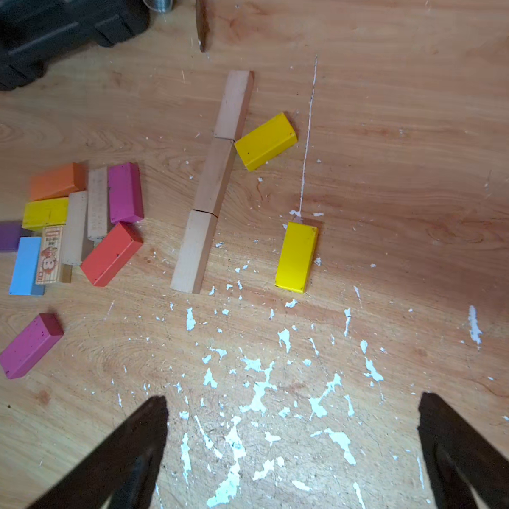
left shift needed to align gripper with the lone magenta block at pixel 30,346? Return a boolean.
true
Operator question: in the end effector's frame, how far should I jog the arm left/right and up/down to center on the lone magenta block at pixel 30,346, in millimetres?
left by 272, then down by 127
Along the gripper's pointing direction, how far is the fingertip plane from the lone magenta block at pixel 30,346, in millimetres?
155
